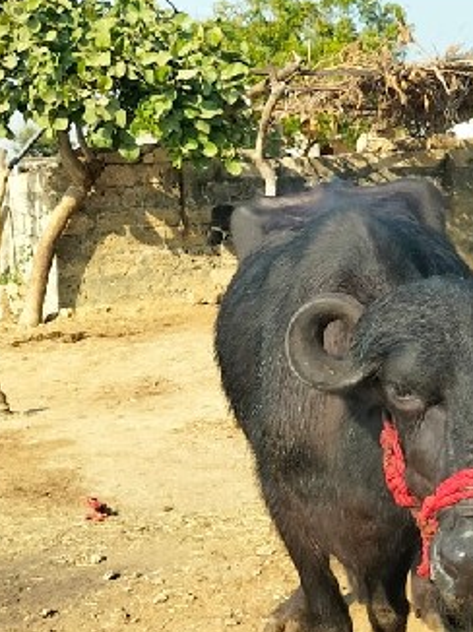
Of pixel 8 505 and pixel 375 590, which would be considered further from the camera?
pixel 8 505

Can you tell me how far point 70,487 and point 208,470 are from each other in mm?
911

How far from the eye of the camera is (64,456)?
8.38 metres

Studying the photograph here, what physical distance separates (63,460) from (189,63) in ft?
22.2

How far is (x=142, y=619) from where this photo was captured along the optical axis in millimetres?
5187

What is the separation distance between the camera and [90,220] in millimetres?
15363

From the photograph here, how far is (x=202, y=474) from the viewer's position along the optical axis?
755 centimetres

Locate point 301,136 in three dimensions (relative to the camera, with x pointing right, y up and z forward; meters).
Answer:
(1.09, 2.98, 18.43)

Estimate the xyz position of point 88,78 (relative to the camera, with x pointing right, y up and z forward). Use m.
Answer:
(-1.72, 2.80, 13.37)

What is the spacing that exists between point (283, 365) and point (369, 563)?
74 centimetres

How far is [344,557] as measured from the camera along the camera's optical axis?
12.1 ft

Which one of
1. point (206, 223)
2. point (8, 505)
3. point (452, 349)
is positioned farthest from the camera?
point (206, 223)

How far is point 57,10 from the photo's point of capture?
13347 millimetres

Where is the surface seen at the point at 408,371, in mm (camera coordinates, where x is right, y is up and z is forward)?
(437, -141, 2798)

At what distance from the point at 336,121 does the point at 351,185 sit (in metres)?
12.3

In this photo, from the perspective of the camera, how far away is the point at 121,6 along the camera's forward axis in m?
13.7

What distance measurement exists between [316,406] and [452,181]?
14472 mm

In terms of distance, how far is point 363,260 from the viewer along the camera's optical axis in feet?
12.1

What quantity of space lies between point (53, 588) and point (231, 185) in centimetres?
1127

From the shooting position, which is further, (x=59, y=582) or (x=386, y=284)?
(x=59, y=582)

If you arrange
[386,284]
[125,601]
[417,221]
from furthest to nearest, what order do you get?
[125,601] > [417,221] > [386,284]

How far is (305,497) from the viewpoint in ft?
12.4
